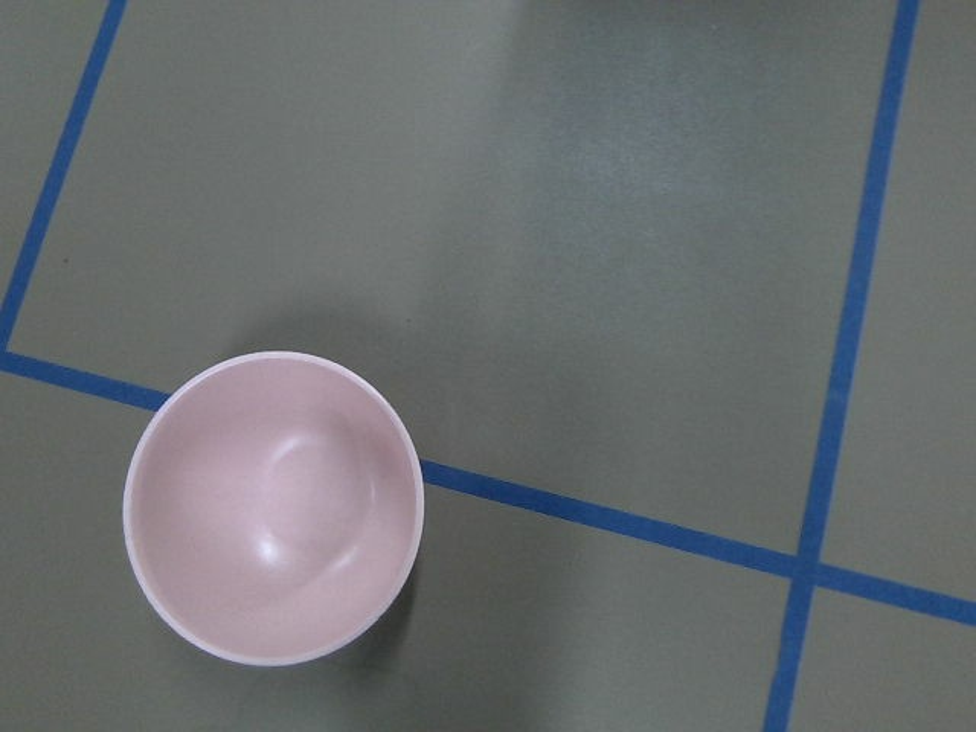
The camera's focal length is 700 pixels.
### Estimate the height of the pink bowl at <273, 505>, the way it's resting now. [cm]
6

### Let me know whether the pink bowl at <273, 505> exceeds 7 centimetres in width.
Yes.

